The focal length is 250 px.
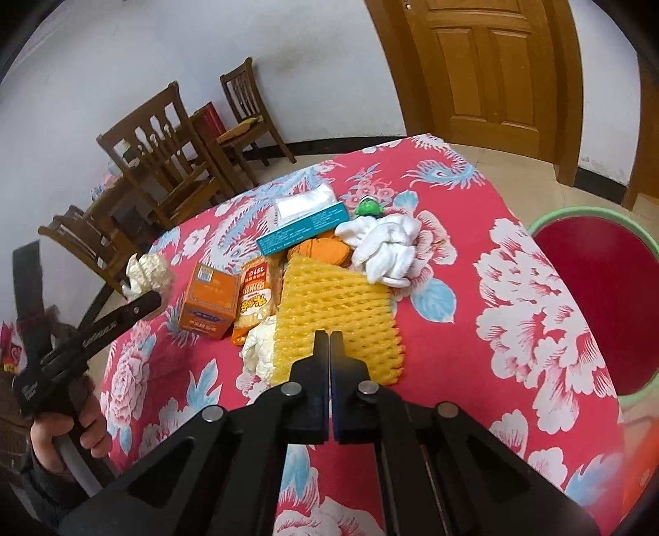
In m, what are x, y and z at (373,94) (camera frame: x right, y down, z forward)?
(0.261, -1.014, 1.165)

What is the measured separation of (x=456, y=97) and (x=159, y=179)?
5.214ft

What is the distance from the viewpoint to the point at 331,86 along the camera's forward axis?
124.7 cm

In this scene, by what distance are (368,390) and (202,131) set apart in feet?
4.792

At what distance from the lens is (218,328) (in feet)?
0.677

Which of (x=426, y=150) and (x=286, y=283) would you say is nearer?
(x=286, y=283)

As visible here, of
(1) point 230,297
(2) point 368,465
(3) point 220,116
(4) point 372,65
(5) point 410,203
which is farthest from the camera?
(3) point 220,116

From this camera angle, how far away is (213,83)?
1.547 meters

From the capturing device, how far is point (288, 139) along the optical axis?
70.92 inches

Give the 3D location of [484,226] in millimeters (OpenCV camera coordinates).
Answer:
(145, -44, 200)

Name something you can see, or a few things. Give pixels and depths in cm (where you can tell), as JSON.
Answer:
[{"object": "white cloth", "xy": [383, 248], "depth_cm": 17.8}, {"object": "yellow foam net", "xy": [334, 305]}, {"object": "bin", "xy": [593, 297]}, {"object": "orange box", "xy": [210, 299], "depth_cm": 19.1}, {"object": "snack packet", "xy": [253, 301], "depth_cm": 20.8}, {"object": "teal box", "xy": [305, 233], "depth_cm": 23.1}]

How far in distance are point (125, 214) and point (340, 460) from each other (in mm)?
2446

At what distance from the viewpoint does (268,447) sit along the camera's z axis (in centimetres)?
5.2

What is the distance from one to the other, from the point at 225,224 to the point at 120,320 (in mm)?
251

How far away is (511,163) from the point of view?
102.4 centimetres

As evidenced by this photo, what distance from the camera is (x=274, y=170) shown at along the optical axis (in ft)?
6.200

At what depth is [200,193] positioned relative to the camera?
41.79 inches
